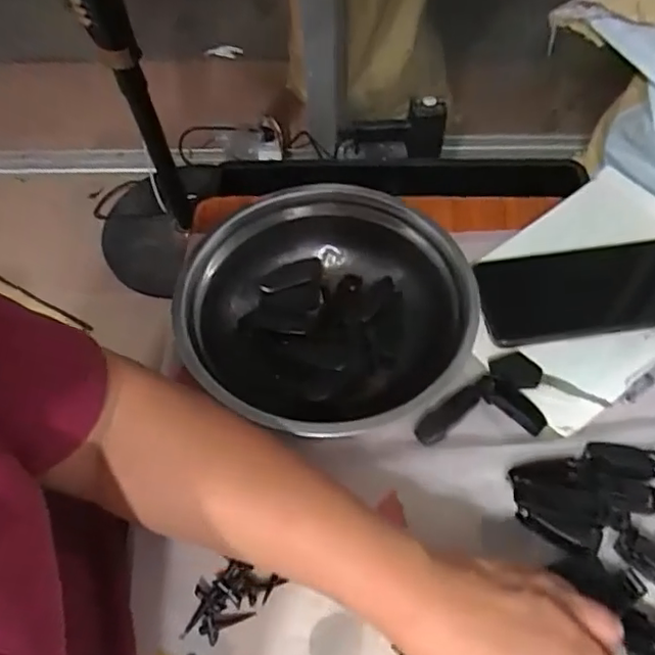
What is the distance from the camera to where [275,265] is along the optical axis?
19.51 inches

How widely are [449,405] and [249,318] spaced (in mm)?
162

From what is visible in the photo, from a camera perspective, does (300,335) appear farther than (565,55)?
No

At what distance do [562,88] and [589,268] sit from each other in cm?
103.8

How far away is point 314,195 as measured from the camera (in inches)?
18.54

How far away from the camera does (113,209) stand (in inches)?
51.25

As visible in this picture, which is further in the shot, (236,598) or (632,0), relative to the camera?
(632,0)

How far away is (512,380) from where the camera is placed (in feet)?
1.446

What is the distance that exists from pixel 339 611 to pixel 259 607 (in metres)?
0.048

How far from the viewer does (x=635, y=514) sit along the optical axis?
1.290 ft

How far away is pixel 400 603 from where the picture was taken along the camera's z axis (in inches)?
12.05

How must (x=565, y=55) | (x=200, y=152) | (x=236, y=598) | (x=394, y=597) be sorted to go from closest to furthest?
(x=394, y=597) → (x=236, y=598) → (x=565, y=55) → (x=200, y=152)

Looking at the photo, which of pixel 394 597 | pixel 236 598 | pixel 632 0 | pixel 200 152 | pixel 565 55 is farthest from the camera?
pixel 200 152

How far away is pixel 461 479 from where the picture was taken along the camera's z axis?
410mm

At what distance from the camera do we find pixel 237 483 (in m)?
0.328

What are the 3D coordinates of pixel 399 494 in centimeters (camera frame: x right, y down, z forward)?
(4.6, 10.7, 39.9)

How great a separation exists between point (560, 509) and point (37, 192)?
4.370 ft

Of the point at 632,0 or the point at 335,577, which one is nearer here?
the point at 335,577

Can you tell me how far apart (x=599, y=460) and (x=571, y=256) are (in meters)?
0.170

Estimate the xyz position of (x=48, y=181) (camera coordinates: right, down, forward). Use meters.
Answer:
(-0.625, -0.328, 1.365)

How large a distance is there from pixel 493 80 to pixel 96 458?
1.289m

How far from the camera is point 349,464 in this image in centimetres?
39.8

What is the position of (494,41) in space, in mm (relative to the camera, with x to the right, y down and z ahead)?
(354, -610, 1288)
